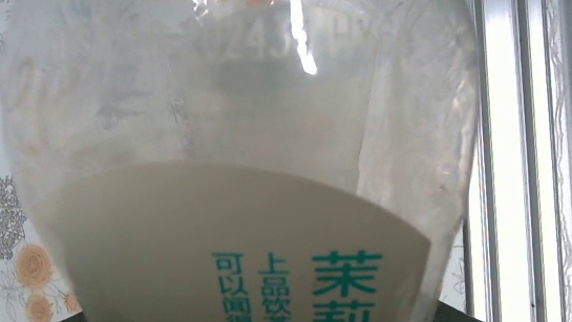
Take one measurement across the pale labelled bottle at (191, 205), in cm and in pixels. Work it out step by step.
True size: about 38.1 cm
Endpoints: (24, 205), (465, 205)
Apparent size = 465 - 24 = 441 px
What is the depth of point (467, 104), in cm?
30.4
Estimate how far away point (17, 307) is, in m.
0.389
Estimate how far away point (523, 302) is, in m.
0.296
